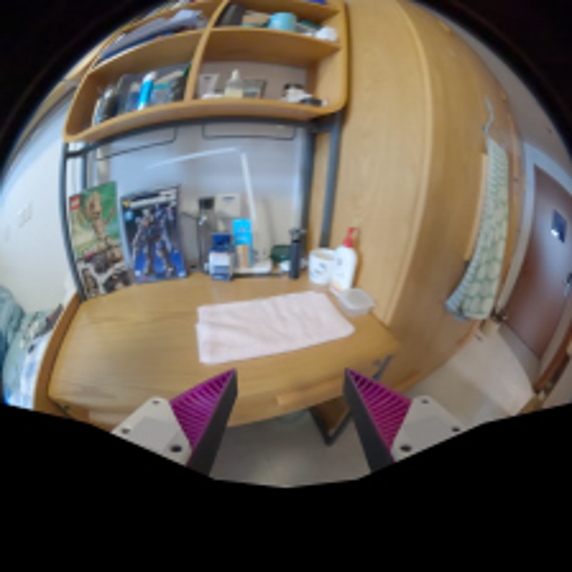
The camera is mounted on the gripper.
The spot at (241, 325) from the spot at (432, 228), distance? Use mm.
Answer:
around 512 mm
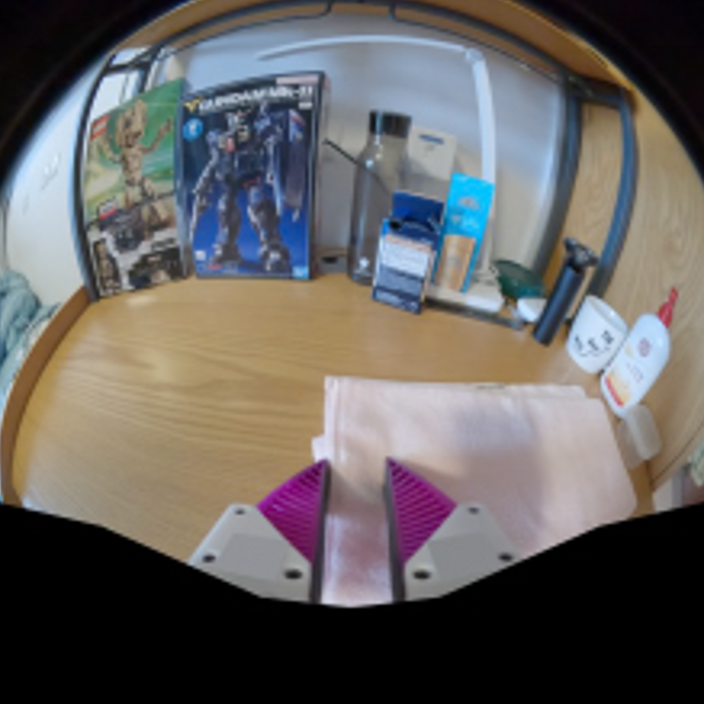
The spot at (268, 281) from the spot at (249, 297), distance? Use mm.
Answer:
around 48 mm
